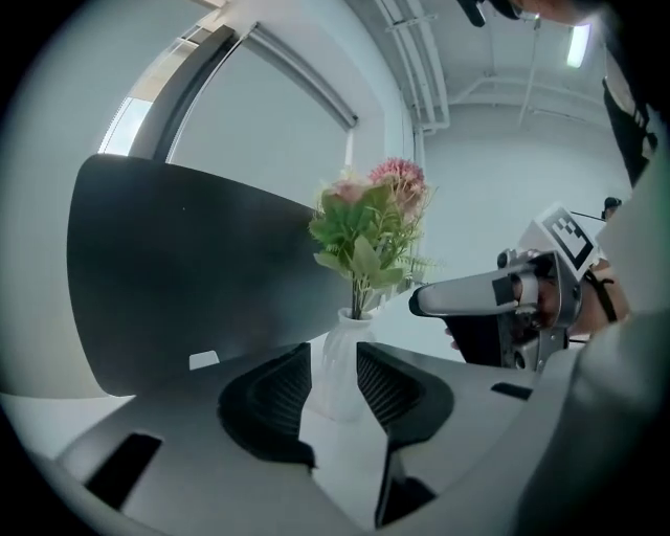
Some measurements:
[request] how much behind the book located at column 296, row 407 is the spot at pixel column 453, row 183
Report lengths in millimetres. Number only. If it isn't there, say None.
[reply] None
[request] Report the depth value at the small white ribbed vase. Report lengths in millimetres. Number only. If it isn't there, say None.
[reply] 135
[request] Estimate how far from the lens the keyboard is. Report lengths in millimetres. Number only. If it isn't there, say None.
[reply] None
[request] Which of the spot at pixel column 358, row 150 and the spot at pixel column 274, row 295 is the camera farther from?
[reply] spot at pixel column 358, row 150
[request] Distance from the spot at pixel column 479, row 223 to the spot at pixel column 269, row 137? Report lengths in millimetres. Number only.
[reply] 2053
